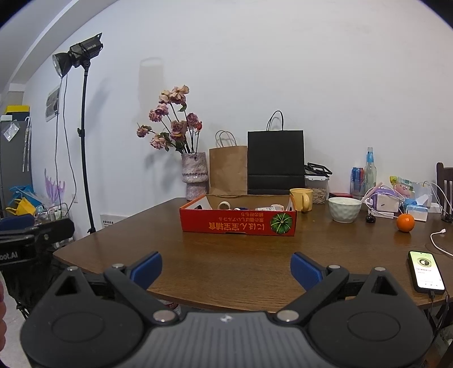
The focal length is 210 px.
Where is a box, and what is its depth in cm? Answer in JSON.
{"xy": [198, 217], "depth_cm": 58.9}
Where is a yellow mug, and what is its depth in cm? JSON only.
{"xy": [302, 196], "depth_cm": 75.4}
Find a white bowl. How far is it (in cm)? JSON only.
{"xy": [343, 209], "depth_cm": 59.0}
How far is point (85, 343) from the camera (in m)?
0.036
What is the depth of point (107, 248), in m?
0.494
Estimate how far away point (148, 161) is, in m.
1.223
